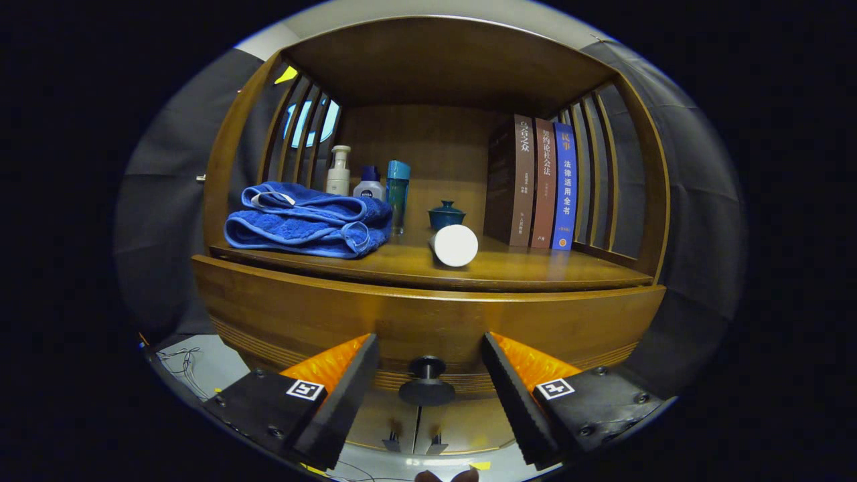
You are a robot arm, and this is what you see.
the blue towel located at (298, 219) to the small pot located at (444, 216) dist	247 mm
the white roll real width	37 mm
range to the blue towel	183 mm
